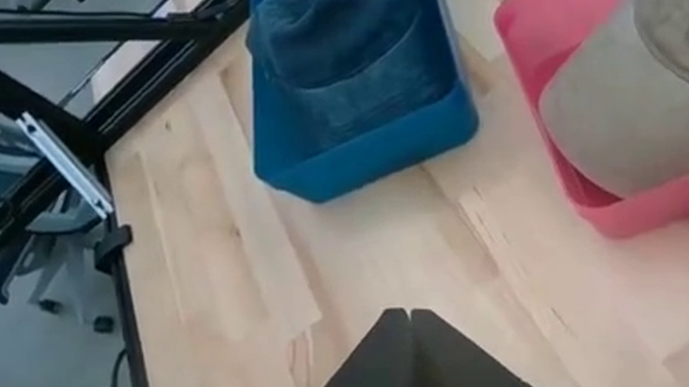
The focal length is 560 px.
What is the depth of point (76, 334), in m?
2.04
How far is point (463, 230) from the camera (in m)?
0.43
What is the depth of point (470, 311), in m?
0.40
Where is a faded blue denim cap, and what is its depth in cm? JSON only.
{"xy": [337, 35], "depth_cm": 44.9}
